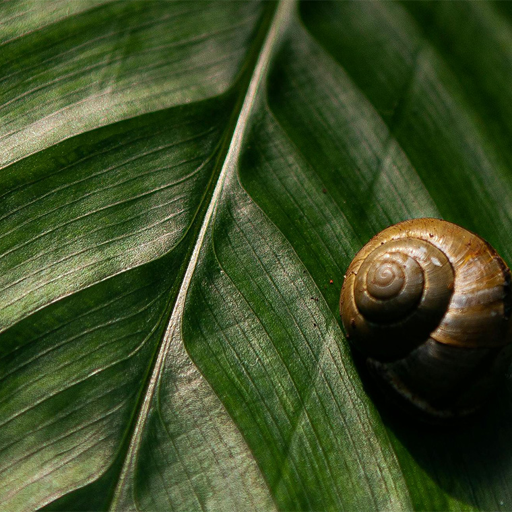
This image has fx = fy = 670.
- the snail shell at pixel 432,314 camera depth: 2.5 inches.
- estimated depth of the spot at pixel 230,124: 2.9 inches.
- measured depth of the spot at pixel 451,328: 2.5 inches.
- the spot at pixel 313,95 depth: 3.0 inches.
- the spot at pixel 405,253 z distance from camera: 2.5 inches.
